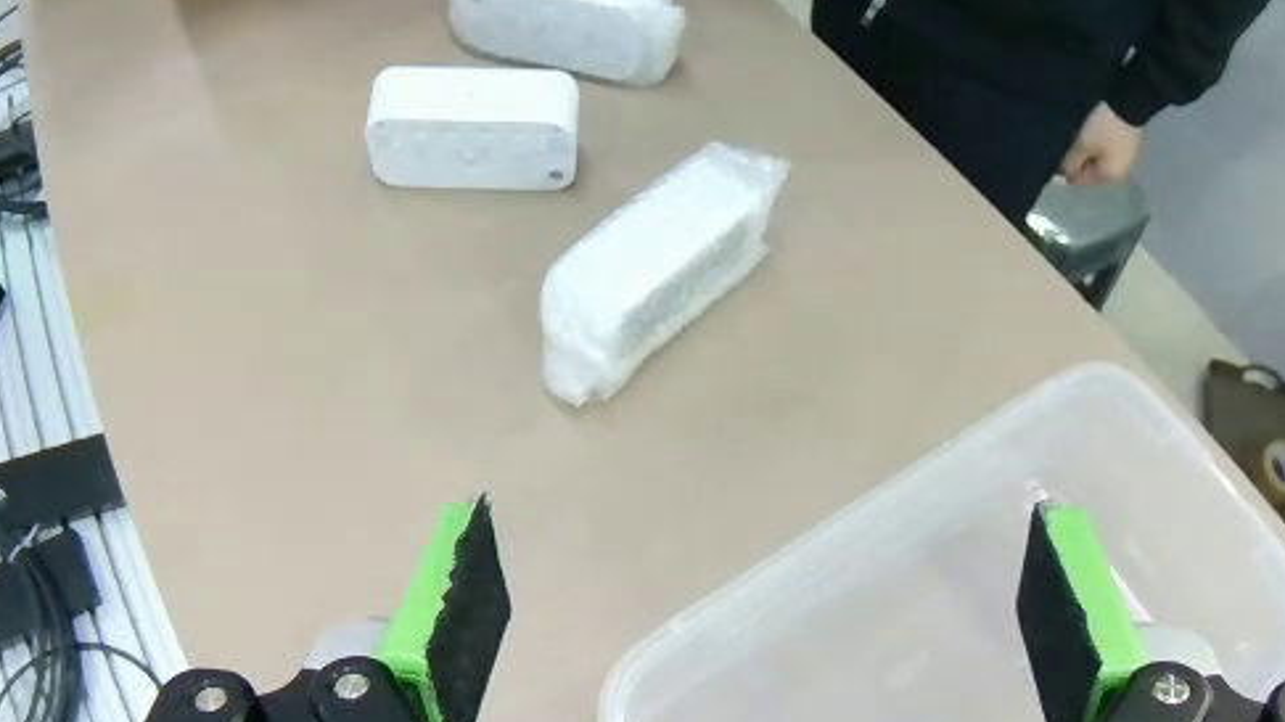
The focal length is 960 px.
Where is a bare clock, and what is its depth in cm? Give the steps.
Position in the image: (471, 122)
Edges: (366, 129), (577, 129)
Apparent size = 577 − 366 = 211 px
Real size ≈ 13.5 cm
Distance = focal length × real size / apparent size = 960 × 13.5 / 211 = 61.4 cm
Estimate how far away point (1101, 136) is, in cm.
80.2
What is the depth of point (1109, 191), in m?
1.426
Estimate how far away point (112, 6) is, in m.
0.710
